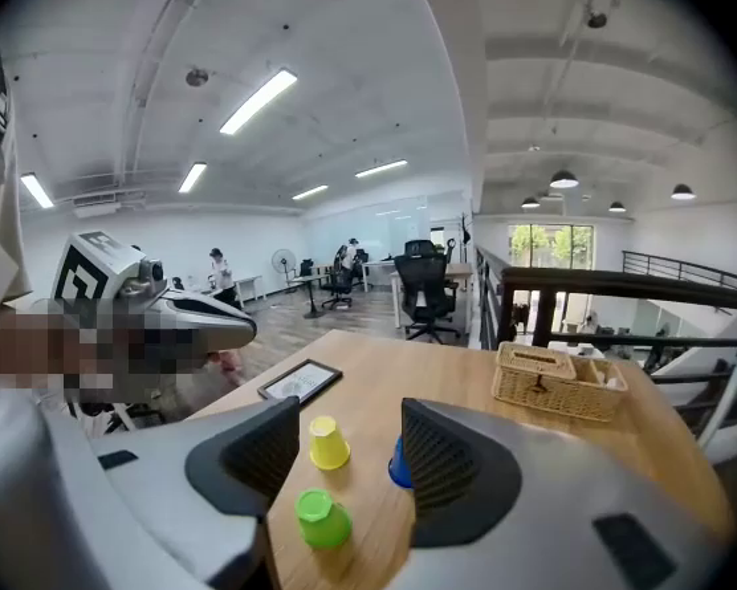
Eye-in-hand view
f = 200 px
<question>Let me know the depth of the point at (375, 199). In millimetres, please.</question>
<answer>5286 millimetres.</answer>
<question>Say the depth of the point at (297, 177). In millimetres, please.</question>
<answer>5006 millimetres.</answer>
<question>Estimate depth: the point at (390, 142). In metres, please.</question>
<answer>3.90 metres.</answer>
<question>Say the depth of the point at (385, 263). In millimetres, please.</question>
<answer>4959 millimetres.</answer>
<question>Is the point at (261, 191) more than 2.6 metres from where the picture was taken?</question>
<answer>Yes.</answer>
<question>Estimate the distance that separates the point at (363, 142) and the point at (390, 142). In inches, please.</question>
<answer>23 inches.</answer>
